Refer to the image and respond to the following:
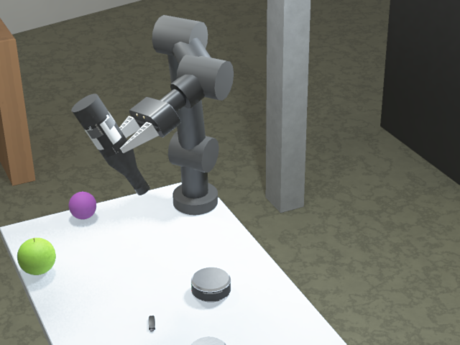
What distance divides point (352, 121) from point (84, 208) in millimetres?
2216

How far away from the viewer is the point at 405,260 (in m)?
3.210

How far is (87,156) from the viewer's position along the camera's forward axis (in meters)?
3.895

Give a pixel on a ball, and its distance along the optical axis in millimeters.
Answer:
(83,205), 2143 millimeters

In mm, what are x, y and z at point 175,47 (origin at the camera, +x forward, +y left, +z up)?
(1942, 116, 269)

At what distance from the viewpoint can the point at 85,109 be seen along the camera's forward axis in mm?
1771

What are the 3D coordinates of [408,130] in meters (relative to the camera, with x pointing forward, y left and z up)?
(3.889, -0.766, 0.180)

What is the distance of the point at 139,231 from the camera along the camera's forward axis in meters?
2.138

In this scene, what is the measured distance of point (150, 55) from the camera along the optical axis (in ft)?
15.876

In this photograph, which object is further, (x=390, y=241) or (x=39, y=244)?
(x=390, y=241)

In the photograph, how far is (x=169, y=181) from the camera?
12.151 feet

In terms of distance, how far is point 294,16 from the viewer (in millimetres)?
3099

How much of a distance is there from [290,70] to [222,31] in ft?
6.530

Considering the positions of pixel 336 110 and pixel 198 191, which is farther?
pixel 336 110

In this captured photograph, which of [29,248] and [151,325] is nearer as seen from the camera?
[151,325]

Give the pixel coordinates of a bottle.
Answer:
[108,139]

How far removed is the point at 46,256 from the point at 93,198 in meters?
0.252

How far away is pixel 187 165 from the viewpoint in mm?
2142

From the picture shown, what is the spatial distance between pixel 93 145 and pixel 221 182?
65.7cm
